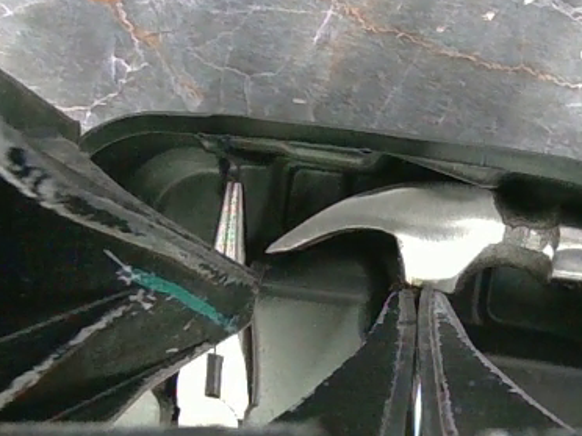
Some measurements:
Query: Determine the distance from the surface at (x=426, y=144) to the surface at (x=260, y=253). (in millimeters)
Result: distance from the surface at (x=426, y=144) to the surface at (x=260, y=253) is roughly 49 millimeters
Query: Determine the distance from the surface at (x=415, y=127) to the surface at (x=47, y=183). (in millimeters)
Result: distance from the surface at (x=415, y=127) to the surface at (x=47, y=183) is roughly 110 millimeters
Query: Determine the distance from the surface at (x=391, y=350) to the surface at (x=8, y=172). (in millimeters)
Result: distance from the surface at (x=391, y=350) to the surface at (x=8, y=172) is roughly 59 millimeters
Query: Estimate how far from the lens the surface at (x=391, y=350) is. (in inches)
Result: Seen from the camera, the surface at (x=391, y=350) lies at a depth of 4.1 inches.
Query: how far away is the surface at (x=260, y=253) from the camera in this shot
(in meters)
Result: The camera is separated from the surface at (x=260, y=253) by 0.163 meters.
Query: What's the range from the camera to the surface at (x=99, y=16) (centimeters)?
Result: The distance from the camera to the surface at (x=99, y=16) is 19.5 centimeters.
